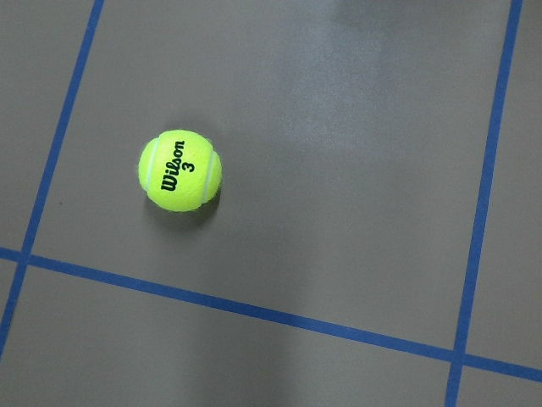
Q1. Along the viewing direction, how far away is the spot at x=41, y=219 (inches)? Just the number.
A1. 14.6

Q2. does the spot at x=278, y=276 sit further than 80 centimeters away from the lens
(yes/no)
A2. No.

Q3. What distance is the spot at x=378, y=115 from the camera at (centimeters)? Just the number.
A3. 36.6

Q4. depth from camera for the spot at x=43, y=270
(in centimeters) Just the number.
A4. 36.6

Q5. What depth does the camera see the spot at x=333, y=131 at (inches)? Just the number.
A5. 14.4

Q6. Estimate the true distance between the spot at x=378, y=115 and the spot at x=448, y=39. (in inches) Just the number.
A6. 3.9

